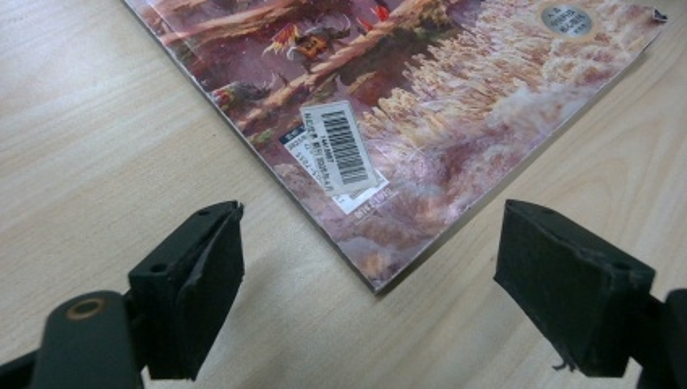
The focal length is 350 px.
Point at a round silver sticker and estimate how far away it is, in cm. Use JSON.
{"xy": [566, 20], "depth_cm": 17.1}
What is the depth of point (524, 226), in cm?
8.1
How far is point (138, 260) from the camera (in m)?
0.11
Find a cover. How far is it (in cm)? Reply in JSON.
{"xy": [392, 99], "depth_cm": 14.1}
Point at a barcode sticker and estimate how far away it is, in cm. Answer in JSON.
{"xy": [337, 148], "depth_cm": 12.9}
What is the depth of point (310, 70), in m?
0.15
